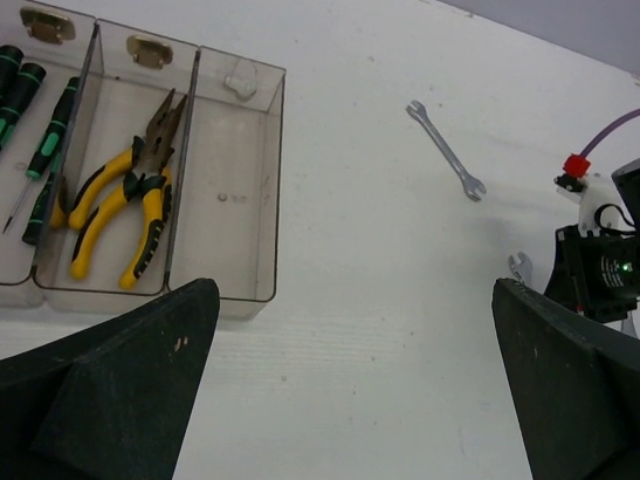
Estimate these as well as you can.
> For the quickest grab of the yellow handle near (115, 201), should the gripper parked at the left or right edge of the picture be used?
left
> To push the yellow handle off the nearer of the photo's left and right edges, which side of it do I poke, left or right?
right
